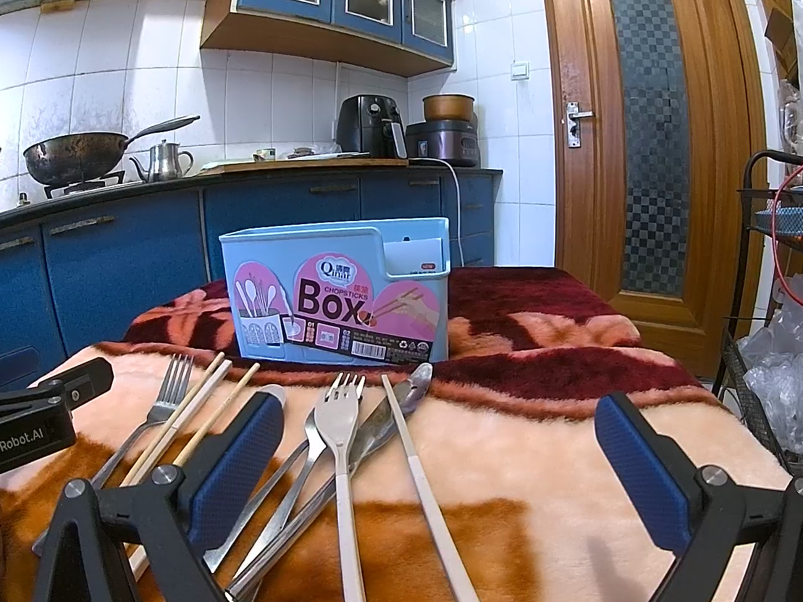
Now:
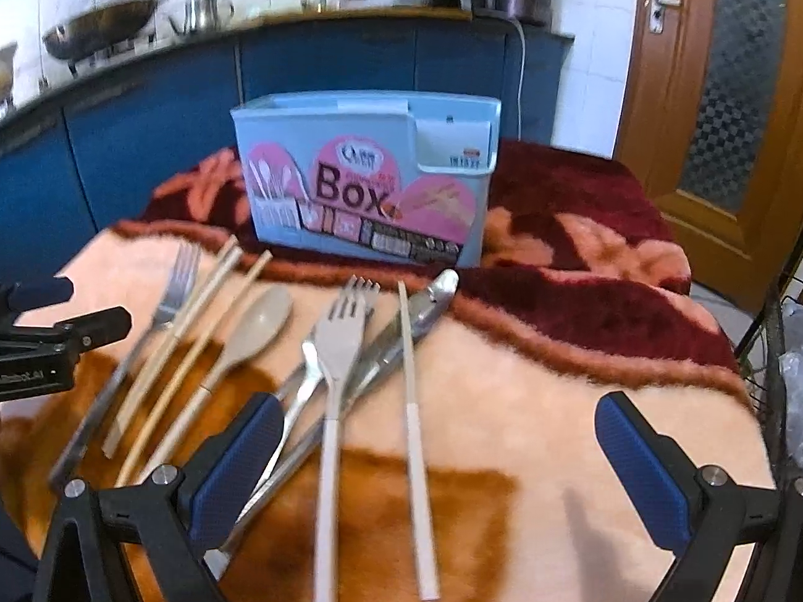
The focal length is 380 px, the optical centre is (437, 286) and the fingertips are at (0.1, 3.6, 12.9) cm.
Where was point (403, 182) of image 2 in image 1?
[375, 290]
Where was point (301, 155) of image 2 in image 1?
[284, 273]
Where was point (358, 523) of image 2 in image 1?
[381, 560]
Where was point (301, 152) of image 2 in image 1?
[284, 270]
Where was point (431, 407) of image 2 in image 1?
[429, 464]
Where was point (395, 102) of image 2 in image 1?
[361, 224]
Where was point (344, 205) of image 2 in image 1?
[324, 317]
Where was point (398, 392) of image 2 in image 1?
[396, 455]
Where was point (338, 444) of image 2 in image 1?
[350, 496]
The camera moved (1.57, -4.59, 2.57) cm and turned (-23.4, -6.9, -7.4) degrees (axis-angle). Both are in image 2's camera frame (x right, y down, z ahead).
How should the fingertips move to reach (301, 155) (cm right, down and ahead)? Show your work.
Match in image 1: (284, 273)
Lens distortion: too large to triangulate
Depth ≈ 23.3 cm
Right of the camera ≈ -9.2 cm
Down from the camera ≈ -8.8 cm
Offset = (right, down, depth) - fingertips = (-9.2, -8.8, 23.3) - (0.1, 3.6, 12.9) = (-9.3, -12.4, 10.4) cm
Between the fingers? no
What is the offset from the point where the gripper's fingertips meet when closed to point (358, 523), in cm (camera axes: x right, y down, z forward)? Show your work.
Match in image 1: (381, 560)
Lens distortion: large, but it has little effect on this depth
Corrected for the turn = (381, 560) rotated by (23.4, 6.9, 7.4) degrees = (413, 363)
Shift in y = 363 - 523 = -160 px
Pixels from centre = 363 - 286 = 77 px
Depth = (focal length * move down - pixels from centre * move ahead) / shift = (380 * (-4.59) - 77 * 2.57) / (-160) = (-1744.2 - 197.89) / (-160) = -1942.09 / (-160) = 12.1 cm
Right of the camera ≈ -3.0 cm
Down from the camera ≈ 9.0 cm
Offset = (right, down, depth) - fingertips = (-3.0, 9.0, 12.1) - (0.1, 3.6, 12.9) = (-3.1, 5.4, -0.8) cm
Between the fingers? no
